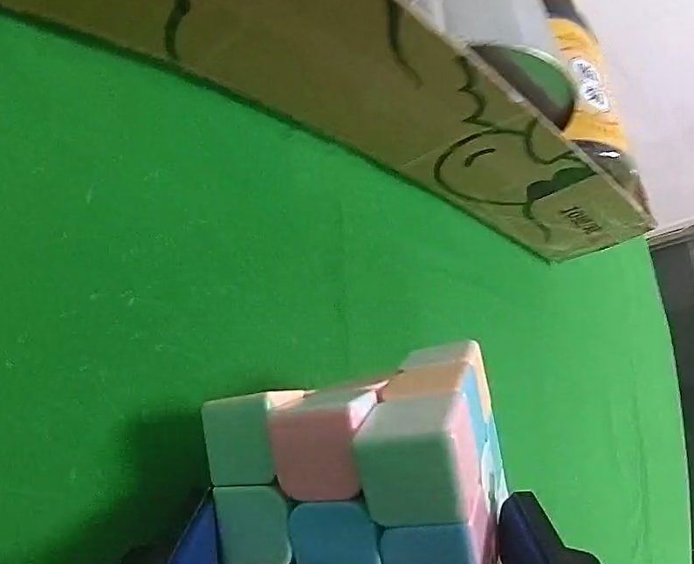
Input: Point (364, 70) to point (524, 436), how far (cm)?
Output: 19.2
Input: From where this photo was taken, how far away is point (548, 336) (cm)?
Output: 31.6
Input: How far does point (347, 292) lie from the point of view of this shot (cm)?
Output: 19.3
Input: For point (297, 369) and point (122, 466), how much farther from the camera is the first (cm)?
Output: 5.0
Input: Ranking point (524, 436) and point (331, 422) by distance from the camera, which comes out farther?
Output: point (524, 436)
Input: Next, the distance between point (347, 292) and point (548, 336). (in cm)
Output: 17.7
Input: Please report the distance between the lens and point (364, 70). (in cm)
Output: 18.1
